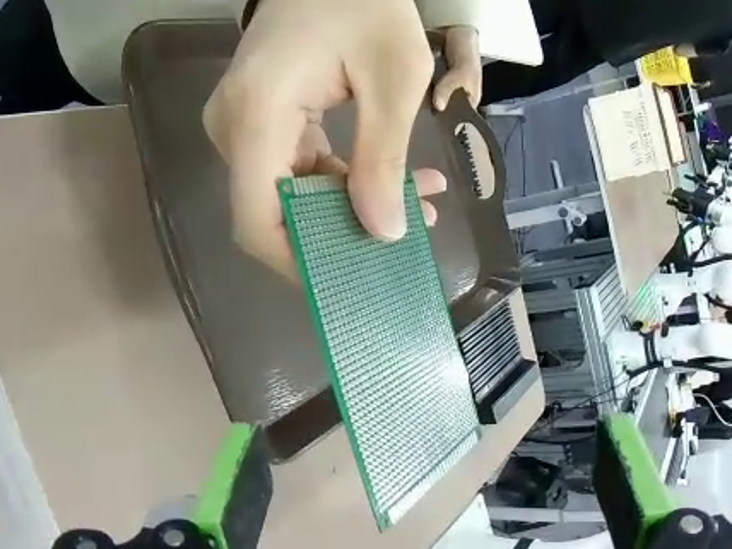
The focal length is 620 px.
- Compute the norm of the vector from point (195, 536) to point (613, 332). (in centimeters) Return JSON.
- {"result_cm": 200.7}
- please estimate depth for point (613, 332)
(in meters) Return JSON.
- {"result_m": 1.917}
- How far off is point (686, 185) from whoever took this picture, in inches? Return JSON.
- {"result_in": 82.9}
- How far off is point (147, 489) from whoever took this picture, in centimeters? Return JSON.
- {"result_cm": 48.2}
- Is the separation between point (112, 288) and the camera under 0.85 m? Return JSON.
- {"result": true}
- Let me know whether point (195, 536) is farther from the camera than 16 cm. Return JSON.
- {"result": false}
